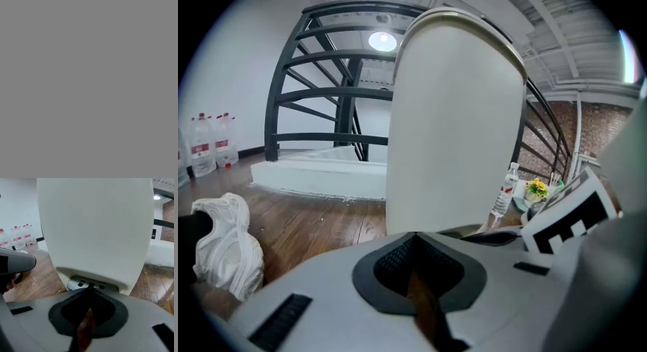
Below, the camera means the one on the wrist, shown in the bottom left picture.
(1) How far does pixel (x=136, y=269) sit from pixel (x=86, y=244)? (Unit: centimeters)
Solution: roughly 6.8 cm
(2) Could you estimate how far pixel (x=86, y=244) is from the camera? (Unit: centimeters)
Solution: It's roughly 7.0 cm from the lens.
(3) What's the camera depth reading for pixel (x=38, y=264)? (Unit: centimeters)
Solution: I'd say 35.9 cm.
(4) Say how much deeper pixel (x=49, y=277) sits than pixel (x=73, y=259). (Unit: centimeters)
Solution: Just about 15.9 cm.
(5) what is distance of pixel (x=136, y=269) to the camera
(Unit: centimeters)
Solution: Pixel (x=136, y=269) sits about 6.8 cm away.
(6) In three-dimensional space, how far apart are pixel (x=73, y=259) and pixel (x=73, y=241)? (Unit: centimeters)
Solution: It's about 2.7 cm.
(7) If you measured from the camera, would pixel (x=73, y=241) or pixel (x=97, y=291) be closer?
Solution: Pixel (x=73, y=241) is closest.
